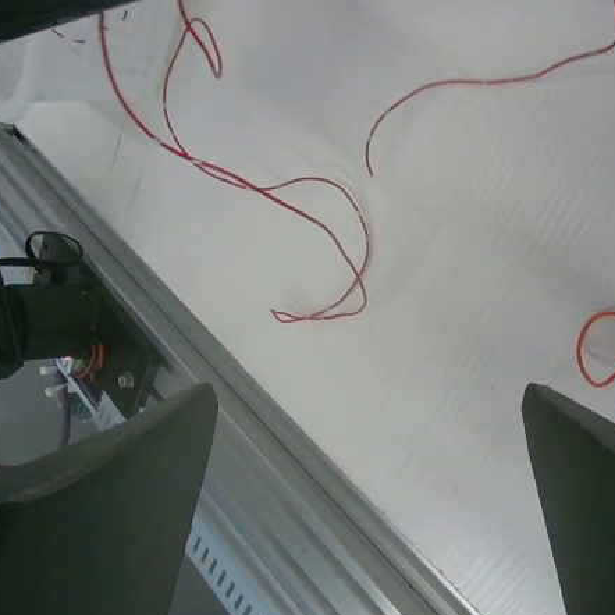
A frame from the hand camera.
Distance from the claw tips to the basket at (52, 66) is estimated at 30 centimeters.
